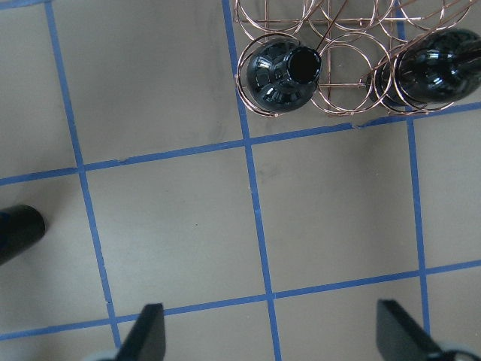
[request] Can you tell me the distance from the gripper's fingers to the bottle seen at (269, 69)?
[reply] 22.9cm
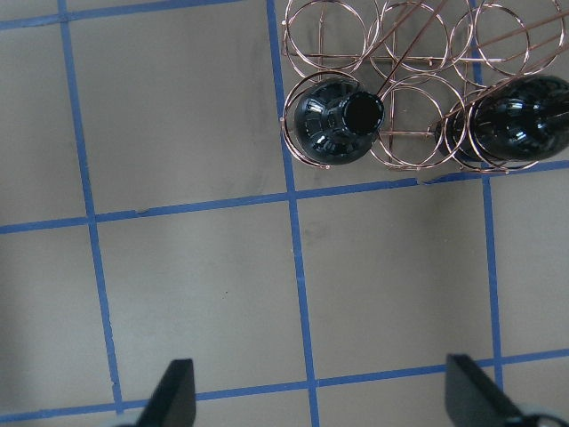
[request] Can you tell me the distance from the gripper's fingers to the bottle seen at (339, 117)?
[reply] 17.6cm
